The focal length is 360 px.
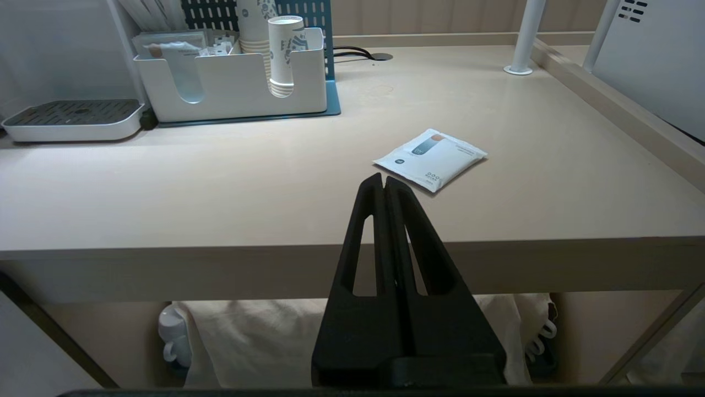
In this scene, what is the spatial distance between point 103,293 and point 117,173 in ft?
0.510

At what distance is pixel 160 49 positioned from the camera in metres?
0.527

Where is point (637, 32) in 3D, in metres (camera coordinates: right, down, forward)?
(0.459, -0.274, 0.569)

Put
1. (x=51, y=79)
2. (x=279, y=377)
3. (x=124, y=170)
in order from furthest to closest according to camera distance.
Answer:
1. (x=279, y=377)
2. (x=51, y=79)
3. (x=124, y=170)

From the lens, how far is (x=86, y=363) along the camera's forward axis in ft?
1.759

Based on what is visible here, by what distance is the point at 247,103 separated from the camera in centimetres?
57.5

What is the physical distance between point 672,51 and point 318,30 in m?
0.539

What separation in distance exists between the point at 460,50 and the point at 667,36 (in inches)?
16.22

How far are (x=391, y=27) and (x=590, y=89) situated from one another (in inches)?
18.82

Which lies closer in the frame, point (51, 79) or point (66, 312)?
point (66, 312)

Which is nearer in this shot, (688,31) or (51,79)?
(688,31)

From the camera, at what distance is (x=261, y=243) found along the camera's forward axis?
1.221ft

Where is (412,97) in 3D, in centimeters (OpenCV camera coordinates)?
(11.1, -19.3, 65.1)

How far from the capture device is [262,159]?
49.6 cm

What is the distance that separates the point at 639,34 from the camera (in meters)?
0.565

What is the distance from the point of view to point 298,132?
557mm

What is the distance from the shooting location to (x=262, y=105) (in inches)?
22.79

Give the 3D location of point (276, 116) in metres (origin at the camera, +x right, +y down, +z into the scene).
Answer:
(-0.122, -0.145, 0.595)

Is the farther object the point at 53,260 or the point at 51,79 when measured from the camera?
the point at 51,79

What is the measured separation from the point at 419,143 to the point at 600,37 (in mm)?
440

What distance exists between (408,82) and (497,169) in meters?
0.316

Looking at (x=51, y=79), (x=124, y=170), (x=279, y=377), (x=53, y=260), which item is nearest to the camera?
(x=53, y=260)

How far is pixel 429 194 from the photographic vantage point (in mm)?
428
